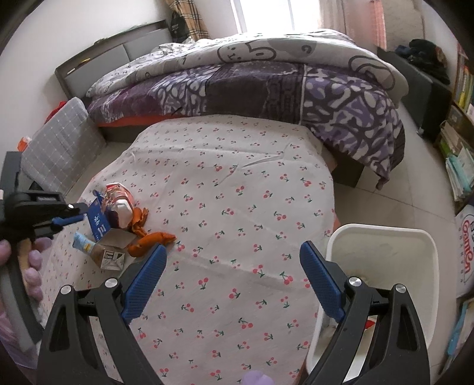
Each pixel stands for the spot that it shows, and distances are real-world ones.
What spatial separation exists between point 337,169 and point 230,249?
470 mm

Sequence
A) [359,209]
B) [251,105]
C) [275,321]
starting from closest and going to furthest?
[275,321]
[251,105]
[359,209]

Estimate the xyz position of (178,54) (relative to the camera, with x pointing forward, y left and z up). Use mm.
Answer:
(644, 256, 669)

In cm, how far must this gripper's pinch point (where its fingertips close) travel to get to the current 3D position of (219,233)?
13.1

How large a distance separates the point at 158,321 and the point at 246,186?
24.8 centimetres

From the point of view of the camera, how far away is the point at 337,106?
32.6 centimetres

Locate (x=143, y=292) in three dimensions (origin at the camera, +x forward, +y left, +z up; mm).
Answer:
(77, 47, -50)

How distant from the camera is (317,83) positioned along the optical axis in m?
0.330

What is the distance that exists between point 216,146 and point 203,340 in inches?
13.37

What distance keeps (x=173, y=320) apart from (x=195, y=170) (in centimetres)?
25.7

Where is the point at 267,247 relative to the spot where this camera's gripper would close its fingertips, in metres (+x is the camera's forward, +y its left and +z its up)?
(0.101, -0.044, -0.030)

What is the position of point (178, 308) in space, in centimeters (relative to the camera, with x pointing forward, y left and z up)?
(20.3, 7.3, -14.9)

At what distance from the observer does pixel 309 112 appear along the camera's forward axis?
0.370 metres

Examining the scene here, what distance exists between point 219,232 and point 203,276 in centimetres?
6.8

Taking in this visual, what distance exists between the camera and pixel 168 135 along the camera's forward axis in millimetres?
446

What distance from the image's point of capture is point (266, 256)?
0.733 feet

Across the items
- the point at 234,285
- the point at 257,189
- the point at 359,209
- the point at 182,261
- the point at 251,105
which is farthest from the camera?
the point at 359,209

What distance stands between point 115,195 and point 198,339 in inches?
9.99

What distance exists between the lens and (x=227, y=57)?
0.493 meters

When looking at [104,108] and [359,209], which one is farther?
[104,108]

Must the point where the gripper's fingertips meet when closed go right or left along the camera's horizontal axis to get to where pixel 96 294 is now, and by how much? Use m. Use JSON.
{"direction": "left", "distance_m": 0.064}

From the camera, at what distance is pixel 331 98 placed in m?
0.322

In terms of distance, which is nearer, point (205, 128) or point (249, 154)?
point (249, 154)

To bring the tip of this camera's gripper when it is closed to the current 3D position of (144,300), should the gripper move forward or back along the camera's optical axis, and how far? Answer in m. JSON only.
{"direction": "back", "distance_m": 0.053}

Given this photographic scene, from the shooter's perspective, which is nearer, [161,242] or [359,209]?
[161,242]

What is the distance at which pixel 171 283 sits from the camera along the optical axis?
0.225 metres

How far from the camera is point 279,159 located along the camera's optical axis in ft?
1.032
